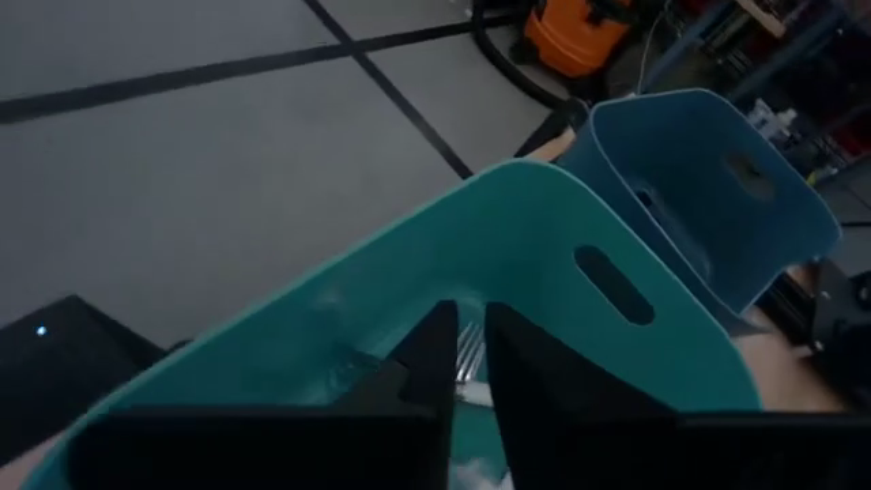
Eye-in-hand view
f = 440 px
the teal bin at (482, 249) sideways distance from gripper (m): right 0.018
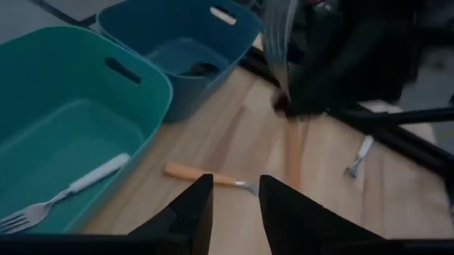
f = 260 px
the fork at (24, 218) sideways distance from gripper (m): left 0.230
